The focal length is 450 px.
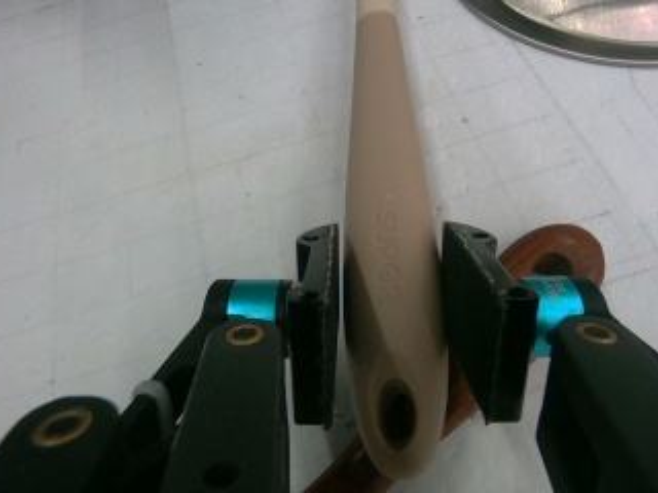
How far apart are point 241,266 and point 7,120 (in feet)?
0.412

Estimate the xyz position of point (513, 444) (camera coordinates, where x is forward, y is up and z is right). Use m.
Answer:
(0.104, -0.047, 0.044)

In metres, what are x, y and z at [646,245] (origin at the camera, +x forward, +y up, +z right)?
(0.121, 0.000, 0.089)

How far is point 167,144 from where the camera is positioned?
0.164 meters

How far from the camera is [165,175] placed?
0.516ft

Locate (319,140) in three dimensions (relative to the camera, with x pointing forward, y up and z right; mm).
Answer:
(154, 36, -3)

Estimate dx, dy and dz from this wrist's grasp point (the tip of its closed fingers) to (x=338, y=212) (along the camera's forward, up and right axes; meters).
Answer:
(0.028, 0.017, -0.010)

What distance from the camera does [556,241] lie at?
0.110m

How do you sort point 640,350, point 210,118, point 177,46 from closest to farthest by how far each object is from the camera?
point 640,350
point 210,118
point 177,46

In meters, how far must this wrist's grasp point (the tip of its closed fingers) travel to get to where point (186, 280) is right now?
0.062

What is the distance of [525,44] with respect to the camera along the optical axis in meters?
0.161

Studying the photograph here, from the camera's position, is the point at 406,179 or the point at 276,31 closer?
the point at 406,179

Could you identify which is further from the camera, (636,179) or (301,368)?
(636,179)

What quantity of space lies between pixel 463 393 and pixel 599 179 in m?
0.079

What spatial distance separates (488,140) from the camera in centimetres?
14.4

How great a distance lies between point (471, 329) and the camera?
0.078 metres

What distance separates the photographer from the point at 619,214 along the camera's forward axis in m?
0.126

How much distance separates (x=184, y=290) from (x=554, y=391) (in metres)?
0.105

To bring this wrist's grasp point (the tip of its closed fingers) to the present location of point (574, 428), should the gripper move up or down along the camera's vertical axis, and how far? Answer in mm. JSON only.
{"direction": "down", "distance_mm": 18}

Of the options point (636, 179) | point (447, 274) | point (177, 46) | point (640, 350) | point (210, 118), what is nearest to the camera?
point (640, 350)

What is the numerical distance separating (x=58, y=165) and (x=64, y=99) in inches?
1.35

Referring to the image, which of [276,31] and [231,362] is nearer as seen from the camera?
[231,362]

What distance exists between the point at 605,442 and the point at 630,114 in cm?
13.0

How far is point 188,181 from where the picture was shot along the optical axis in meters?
0.155

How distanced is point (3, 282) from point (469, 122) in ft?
0.530

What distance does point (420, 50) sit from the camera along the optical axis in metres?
0.167

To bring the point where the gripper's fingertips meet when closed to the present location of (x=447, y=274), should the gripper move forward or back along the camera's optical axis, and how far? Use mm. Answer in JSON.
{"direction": "back", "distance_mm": 21}
